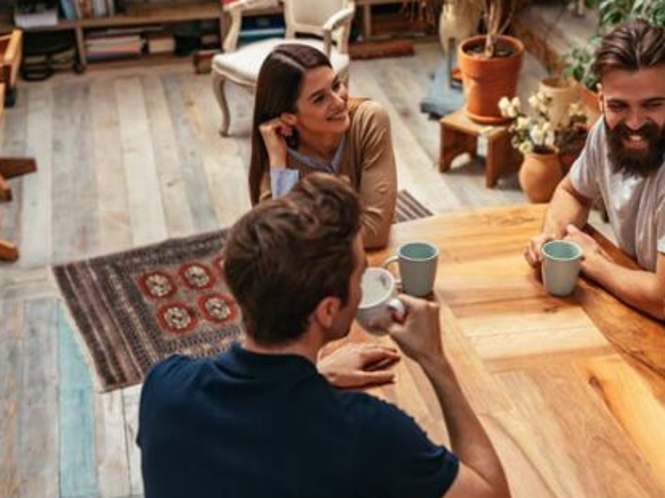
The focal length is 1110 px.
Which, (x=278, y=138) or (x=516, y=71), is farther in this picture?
(x=516, y=71)

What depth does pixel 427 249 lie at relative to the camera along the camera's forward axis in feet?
7.30

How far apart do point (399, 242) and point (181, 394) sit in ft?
3.55

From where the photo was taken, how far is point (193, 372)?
4.95 feet

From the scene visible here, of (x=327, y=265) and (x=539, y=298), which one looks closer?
(x=327, y=265)

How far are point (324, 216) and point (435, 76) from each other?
14.1 ft

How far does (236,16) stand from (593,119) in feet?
6.16

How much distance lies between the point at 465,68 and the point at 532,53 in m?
1.28

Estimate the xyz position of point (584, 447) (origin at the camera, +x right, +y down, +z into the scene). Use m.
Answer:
(0.41, 0.32, 1.76)

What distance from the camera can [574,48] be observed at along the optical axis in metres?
4.42

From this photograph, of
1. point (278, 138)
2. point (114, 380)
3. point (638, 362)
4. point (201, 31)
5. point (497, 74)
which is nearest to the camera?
point (638, 362)

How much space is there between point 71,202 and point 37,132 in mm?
908

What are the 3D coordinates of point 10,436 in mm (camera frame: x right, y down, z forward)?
(-952, 555, 3283)

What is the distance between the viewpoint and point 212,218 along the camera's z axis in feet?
14.9

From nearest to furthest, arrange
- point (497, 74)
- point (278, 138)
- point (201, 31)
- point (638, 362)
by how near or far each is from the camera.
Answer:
point (638, 362), point (278, 138), point (497, 74), point (201, 31)

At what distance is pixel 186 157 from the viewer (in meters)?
5.16

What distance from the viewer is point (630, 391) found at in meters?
1.90

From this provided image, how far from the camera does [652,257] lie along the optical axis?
240 cm

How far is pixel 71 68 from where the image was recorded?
6298 mm

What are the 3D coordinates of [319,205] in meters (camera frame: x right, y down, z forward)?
(-0.02, -0.06, 1.53)

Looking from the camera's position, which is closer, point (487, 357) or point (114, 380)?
point (487, 357)

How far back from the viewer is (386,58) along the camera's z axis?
6.28m

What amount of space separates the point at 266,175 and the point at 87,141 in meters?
2.77
